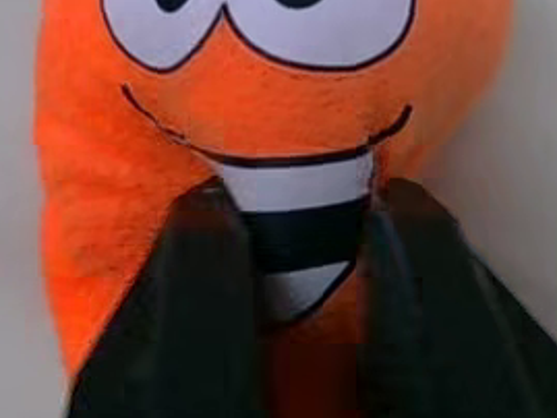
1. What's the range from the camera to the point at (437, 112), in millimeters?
~95 mm
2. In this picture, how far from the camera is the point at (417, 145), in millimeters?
~96 mm
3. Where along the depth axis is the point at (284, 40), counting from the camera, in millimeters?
~83 mm
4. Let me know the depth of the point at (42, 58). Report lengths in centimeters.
~10.0 cm
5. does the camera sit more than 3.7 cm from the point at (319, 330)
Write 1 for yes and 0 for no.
1
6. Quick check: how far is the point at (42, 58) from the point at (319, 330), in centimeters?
~4.8 cm
